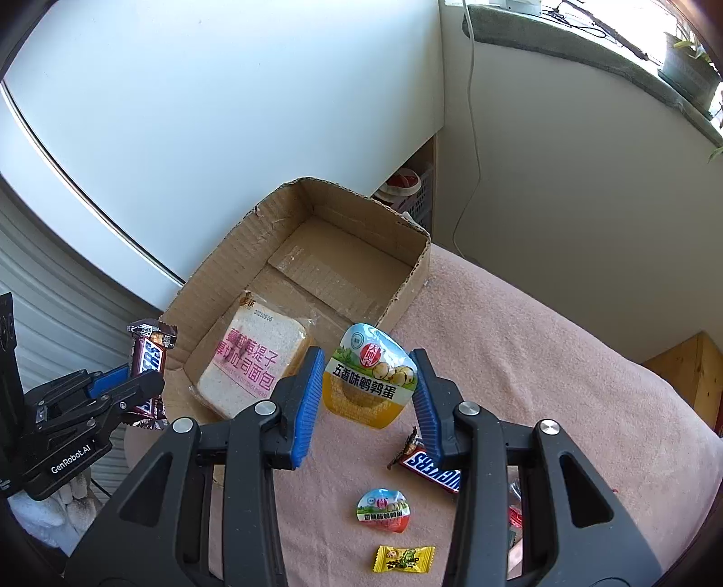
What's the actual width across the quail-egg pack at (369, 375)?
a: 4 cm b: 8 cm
a
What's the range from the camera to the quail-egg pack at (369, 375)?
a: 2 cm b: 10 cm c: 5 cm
b
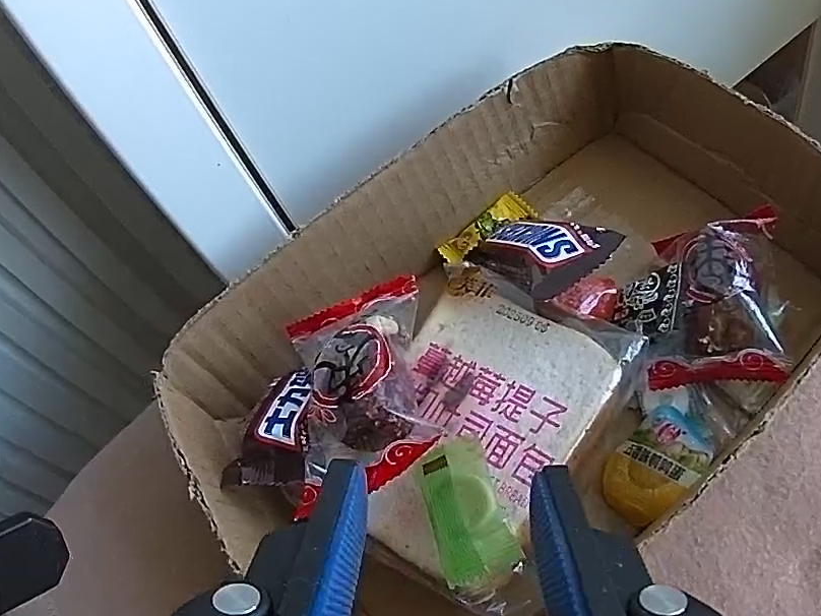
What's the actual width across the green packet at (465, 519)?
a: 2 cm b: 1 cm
a
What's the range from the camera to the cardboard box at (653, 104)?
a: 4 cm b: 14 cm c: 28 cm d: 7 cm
c
